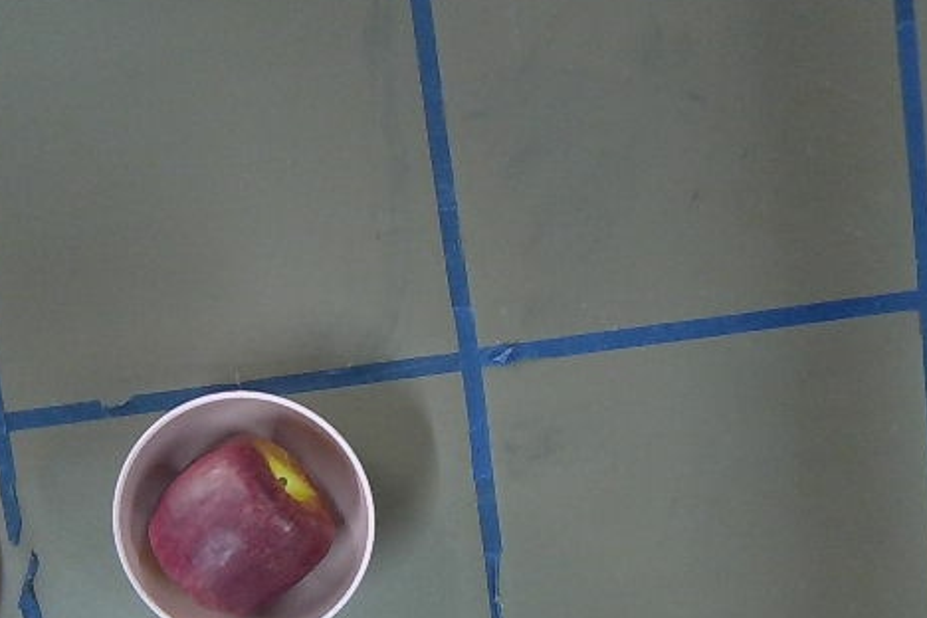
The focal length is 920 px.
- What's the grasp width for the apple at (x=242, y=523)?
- 0.076 m
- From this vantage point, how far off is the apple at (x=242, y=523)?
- 0.410 m
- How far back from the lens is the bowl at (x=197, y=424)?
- 0.440 m
